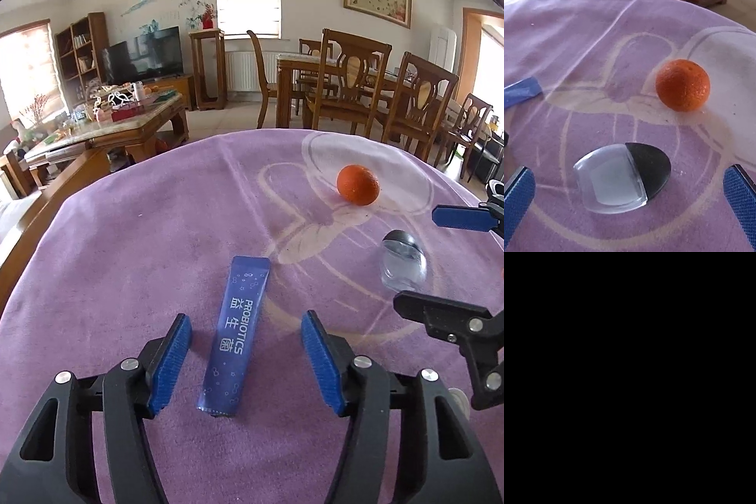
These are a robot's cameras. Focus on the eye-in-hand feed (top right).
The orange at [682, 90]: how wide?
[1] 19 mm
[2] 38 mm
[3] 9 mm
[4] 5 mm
[2]
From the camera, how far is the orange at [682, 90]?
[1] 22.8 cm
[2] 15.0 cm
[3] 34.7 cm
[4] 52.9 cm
[2]
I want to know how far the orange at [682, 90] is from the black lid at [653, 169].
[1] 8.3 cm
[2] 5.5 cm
[2]
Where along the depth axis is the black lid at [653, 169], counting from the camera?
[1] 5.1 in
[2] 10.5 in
[1]
